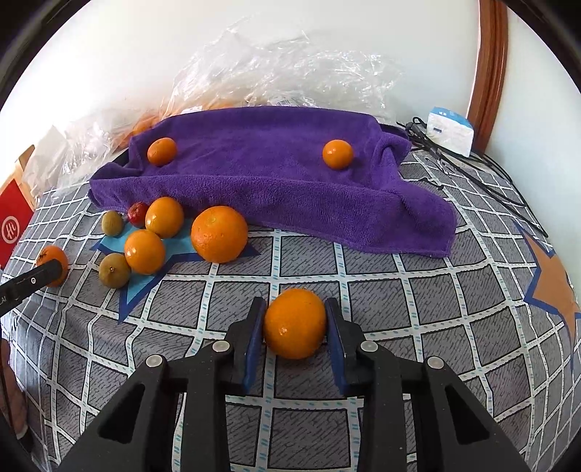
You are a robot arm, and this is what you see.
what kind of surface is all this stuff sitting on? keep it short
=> grey checked cloth
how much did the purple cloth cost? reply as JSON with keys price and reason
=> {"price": null, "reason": "can't tell the price from a photo"}
the point at (146,256) vs the smaller orange at (295,322), which is further away
=> The point at (146,256)
how far past the point at (238,284) is the point at (339,126), depth-wise
Use centimetres.
=> ~13 cm
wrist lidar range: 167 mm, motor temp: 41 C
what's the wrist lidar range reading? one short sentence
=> The wrist lidar range reads 167 mm.
I'd like to know which is nearer the camera: the point at (454,315) or the point at (320,112).
=> The point at (454,315)
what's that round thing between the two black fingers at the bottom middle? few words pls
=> an orange
